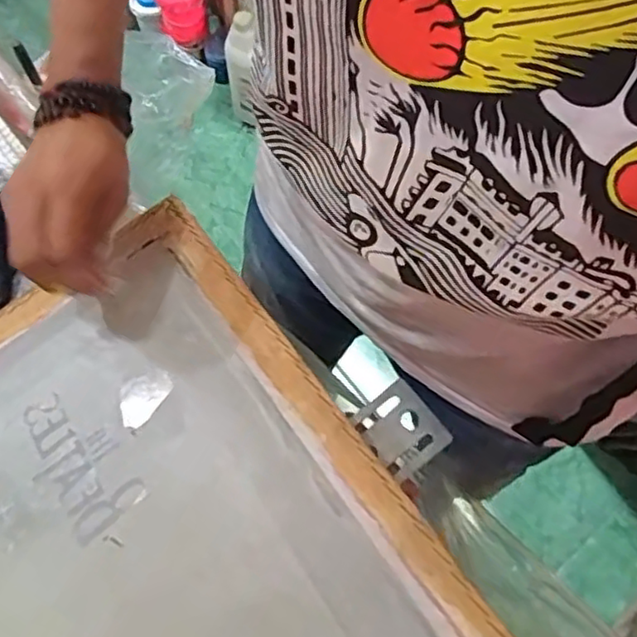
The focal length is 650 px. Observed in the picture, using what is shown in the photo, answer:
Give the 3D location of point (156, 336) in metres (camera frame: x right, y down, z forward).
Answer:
(-0.114, 0.008, 0.452)

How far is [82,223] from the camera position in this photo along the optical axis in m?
0.387

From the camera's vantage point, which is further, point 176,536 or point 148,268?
point 148,268

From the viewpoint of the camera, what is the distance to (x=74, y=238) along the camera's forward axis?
383 millimetres

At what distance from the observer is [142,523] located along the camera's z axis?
41.3 cm

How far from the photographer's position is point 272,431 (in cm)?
42.5

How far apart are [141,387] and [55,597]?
0.403ft

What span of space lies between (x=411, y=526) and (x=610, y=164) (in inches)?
9.38

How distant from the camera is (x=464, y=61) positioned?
9.87 inches

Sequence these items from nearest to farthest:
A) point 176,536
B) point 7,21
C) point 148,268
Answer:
point 176,536
point 148,268
point 7,21

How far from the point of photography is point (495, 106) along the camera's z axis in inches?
10.08

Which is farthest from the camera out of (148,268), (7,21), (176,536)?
(7,21)

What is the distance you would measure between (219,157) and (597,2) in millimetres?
1491

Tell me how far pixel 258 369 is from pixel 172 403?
0.060 meters

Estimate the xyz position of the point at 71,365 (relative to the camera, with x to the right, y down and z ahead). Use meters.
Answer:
(-0.171, 0.028, 0.446)

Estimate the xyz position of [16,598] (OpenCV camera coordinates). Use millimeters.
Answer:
(-177, 154, 401)

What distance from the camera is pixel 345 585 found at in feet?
1.295

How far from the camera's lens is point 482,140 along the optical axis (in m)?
0.274

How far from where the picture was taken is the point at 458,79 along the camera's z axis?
25.9 centimetres

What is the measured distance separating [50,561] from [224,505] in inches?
4.21

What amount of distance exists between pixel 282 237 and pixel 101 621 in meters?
0.335

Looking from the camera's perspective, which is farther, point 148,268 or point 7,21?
point 7,21
